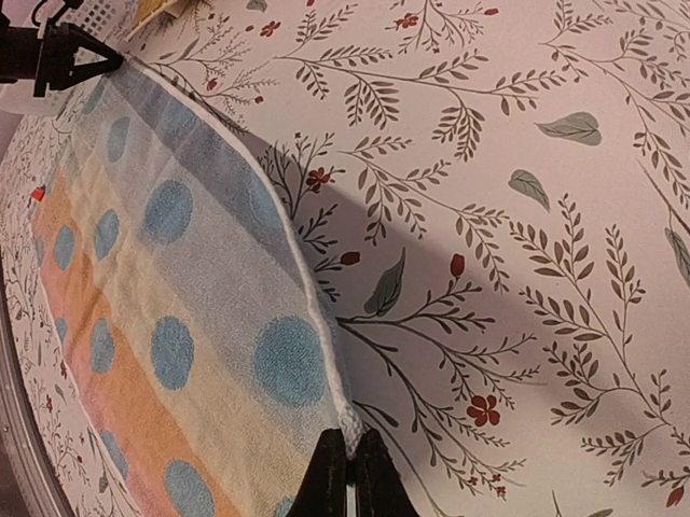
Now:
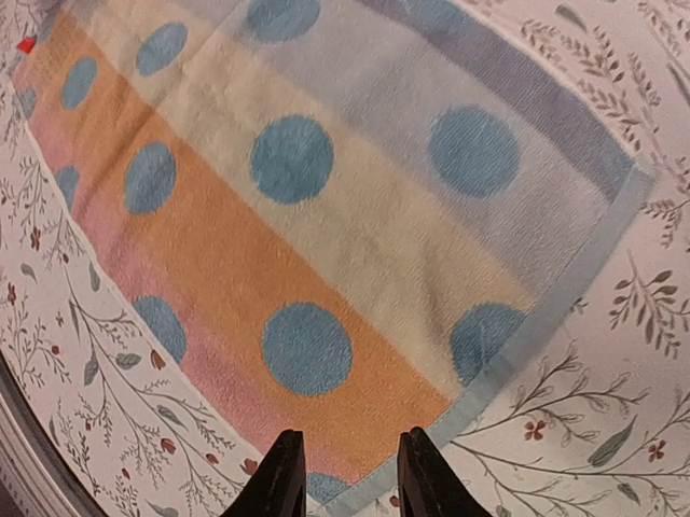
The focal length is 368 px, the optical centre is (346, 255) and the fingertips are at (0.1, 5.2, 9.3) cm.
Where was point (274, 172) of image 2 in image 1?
[162, 363]
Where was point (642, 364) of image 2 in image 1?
out of view
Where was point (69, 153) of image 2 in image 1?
[61, 307]
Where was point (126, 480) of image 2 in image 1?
out of view
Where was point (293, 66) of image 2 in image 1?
[171, 269]
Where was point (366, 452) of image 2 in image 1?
out of view
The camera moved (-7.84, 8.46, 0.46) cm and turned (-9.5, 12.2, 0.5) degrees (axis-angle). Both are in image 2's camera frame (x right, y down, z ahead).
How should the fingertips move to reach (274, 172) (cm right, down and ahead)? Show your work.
In image 1: (162, 363)
Lens distortion: too large to triangulate
Estimated depth ≈ 17.8 cm
Right of the camera = (x − centre x) × depth / focal length = (274 − 346) × 17.8 / 368 = -3.5 cm
Down from the camera = (y − centre y) × depth / focal length = (172 − 255) × 17.8 / 368 = -4.0 cm
From the fingertips = (right, down, depth) − fingertips = (-3.5, -4.0, 17.8) − (0.1, 5.2, 9.3) = (-3.6, -9.2, 8.5) cm
If I closed now, would that point be between the fingertips? no
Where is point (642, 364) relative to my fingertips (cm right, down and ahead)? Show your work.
In image 1: out of view, so can't triangulate
Estimated depth ≈ 14.0 cm
Right of the camera ≈ 15.1 cm
Down from the camera ≈ 5.6 cm
From the fingertips = (right, down, depth) − fingertips = (15.1, 5.6, 14.0) − (0.1, 5.2, 9.3) = (15.0, 0.4, 4.7) cm
If I closed now, would that point be between the fingertips? no
